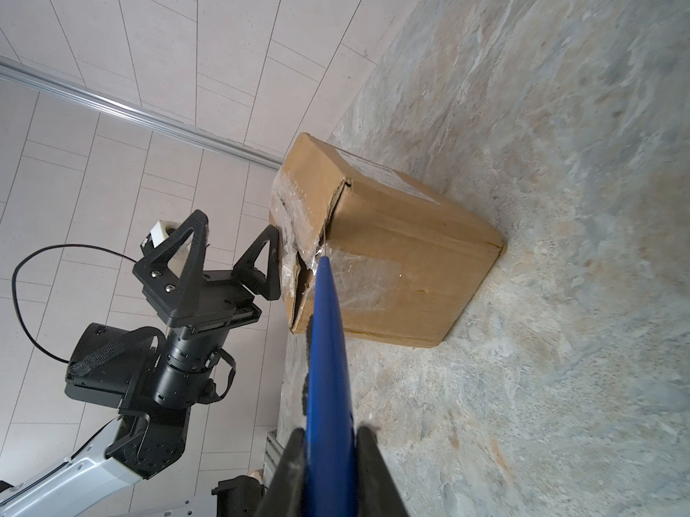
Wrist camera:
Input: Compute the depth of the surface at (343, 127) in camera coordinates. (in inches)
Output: 27.0 inches or so.
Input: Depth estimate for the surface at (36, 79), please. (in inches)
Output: Depth: 26.3 inches.
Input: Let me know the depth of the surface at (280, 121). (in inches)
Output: It's 30.6 inches away.
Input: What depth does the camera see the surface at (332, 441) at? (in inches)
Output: 2.8 inches, roughly.
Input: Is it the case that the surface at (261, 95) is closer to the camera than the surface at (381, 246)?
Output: No
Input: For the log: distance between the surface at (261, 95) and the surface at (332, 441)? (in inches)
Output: I'd say 30.5 inches.
